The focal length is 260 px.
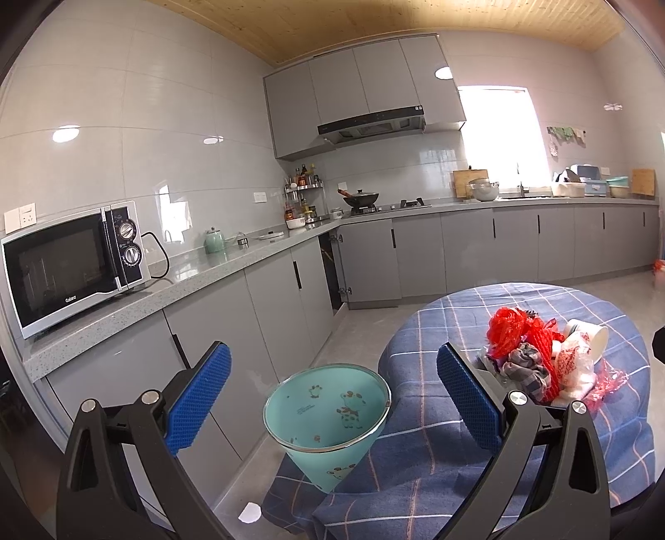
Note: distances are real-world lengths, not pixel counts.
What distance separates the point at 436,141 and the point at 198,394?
102.13 inches

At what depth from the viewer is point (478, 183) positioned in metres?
1.710

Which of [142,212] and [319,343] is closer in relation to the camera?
[142,212]

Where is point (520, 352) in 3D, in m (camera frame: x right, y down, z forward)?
(0.252, 0.107, 0.264)

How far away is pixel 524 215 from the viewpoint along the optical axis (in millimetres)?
1535

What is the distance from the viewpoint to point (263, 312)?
1012 millimetres

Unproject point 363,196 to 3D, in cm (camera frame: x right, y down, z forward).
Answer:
(25.0, -63.0, 205.0)

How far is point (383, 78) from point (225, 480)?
109.62 inches

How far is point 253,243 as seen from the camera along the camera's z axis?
143.7 centimetres

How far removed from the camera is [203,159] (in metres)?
1.389

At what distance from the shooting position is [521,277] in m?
1.673

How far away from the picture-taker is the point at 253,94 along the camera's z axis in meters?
1.880

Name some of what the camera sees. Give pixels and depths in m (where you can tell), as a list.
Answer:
- worktop (233, 266): 0.832 m
- microwave (71, 266)
- white scrap (249, 513)
- teal waste bin (328, 416): 0.501 m

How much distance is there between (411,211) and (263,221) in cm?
117.1

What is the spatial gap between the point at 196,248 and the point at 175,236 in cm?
16.4

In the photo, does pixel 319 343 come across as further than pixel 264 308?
Yes

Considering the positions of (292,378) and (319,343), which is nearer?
(292,378)

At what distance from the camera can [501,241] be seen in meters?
1.656
